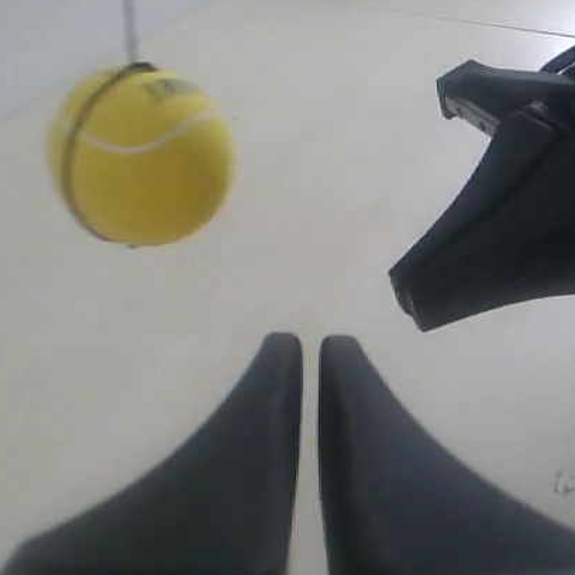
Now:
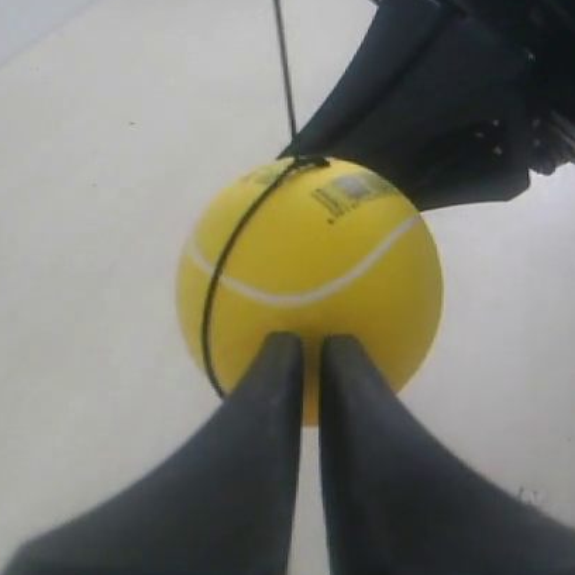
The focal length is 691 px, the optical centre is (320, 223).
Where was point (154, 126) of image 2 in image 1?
[256, 121]
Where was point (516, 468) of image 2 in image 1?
[558, 455]
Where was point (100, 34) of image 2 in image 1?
[213, 34]
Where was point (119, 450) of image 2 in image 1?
[212, 389]
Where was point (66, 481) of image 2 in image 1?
[167, 407]
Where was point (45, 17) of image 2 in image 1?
[167, 13]
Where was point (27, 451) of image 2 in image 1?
[135, 379]
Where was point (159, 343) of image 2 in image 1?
[251, 307]
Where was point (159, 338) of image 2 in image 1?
[251, 303]
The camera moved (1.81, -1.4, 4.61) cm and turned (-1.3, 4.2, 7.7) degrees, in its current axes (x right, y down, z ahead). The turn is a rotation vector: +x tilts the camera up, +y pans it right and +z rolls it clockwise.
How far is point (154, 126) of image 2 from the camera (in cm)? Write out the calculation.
Match in image 1: (256, 121)
Lens distortion: small
Corrected for the turn = (256, 121) rotated by (1.3, -4.2, -7.7) degrees = (190, 117)
Parallax in x = 190 - 154 = 36 px
Pixels from centre = 190 - 320 = -130 px
Depth = (focal length * move right - pixels from centre * move ahead) / parallax = (691 * 1.81 - (-130) * 4.61) / 36 = (1250.71 - (-599.3)) / 36 = 1850.01 / 36 = 51.4 cm
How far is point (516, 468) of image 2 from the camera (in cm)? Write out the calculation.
Match in image 1: (558, 455)
Lens distortion: small
Corrected for the turn = (558, 455) rotated by (1.3, -4.2, -7.7) degrees = (528, 403)
Parallax in y = 403 - 468 = -65 px
Pixels from centre = 403 - 223 = 180 px
Depth = (focal length * move down - pixels from centre * move ahead) / parallax = (691 * (-1.4) - 180 * 4.61) / (-65) = (-967.4 - 829.8) / (-65) = -1797.2 / (-65) = 27.6 cm
